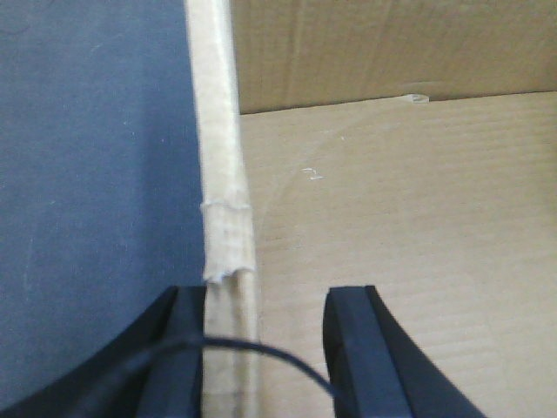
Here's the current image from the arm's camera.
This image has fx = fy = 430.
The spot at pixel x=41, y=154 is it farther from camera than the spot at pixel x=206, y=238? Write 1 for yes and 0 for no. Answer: 1
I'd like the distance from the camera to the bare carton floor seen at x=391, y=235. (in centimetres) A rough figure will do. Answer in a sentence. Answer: The distance from the camera to the bare carton floor seen at x=391, y=235 is 29 cm.
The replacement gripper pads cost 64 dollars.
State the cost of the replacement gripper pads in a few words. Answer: 64 dollars
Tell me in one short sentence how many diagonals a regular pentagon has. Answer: A regular pentagon has five diagonals.
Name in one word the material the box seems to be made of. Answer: Cardboard
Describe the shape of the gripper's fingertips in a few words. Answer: Angular, with blunt ends
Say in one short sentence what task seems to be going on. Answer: A gripper seems to be reaching over the edge of an open box, perhaps to pick or place something.
